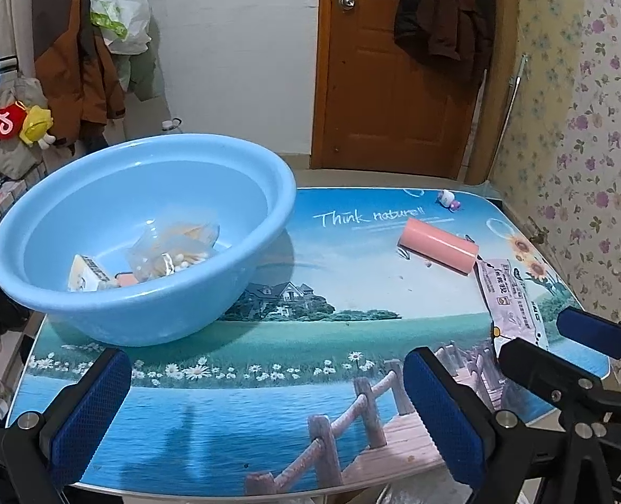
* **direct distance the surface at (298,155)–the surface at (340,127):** 0.27 m
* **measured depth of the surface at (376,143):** 1.64 m
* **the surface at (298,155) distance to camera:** 1.67 m
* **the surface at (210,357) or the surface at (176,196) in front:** the surface at (210,357)
